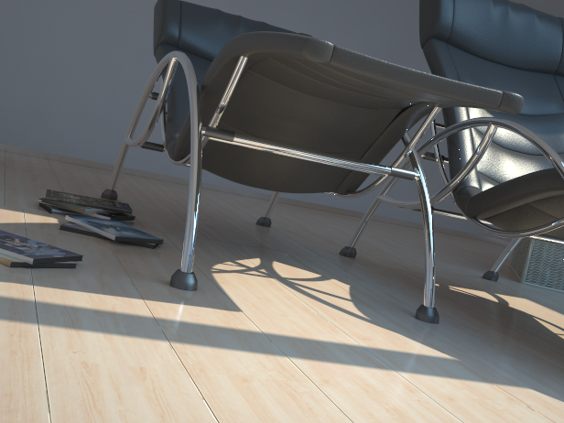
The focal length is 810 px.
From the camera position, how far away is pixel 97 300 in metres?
1.87

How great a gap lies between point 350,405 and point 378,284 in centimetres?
151

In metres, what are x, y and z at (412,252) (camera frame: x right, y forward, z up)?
(0.70, 4.33, -0.22)

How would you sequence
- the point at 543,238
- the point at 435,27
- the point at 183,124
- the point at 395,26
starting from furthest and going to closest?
the point at 395,26 > the point at 435,27 > the point at 183,124 > the point at 543,238

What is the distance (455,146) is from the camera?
117 inches

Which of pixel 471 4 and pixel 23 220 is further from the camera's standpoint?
pixel 471 4

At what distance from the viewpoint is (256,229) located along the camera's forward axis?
3864 millimetres

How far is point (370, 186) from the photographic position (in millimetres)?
2832

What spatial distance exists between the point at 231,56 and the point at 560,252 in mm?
2287

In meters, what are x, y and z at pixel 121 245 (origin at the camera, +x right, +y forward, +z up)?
(-0.51, 2.65, -0.11)

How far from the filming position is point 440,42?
10.7 feet

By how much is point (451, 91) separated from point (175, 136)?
1.22 meters

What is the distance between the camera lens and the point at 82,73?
5188 millimetres

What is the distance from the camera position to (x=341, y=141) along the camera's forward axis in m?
2.73

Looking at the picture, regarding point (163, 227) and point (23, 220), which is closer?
point (23, 220)

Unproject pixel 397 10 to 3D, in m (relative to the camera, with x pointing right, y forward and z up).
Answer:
(0.84, 5.78, 1.45)

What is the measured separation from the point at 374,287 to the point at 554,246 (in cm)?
146

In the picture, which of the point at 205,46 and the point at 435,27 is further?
the point at 205,46

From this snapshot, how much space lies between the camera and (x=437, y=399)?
1.63 metres

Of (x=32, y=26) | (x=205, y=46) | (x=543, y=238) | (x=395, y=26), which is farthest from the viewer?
(x=395, y=26)

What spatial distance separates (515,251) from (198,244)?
88.6 inches

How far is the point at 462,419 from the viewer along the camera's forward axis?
1.53m

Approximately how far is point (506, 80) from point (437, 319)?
1344 millimetres
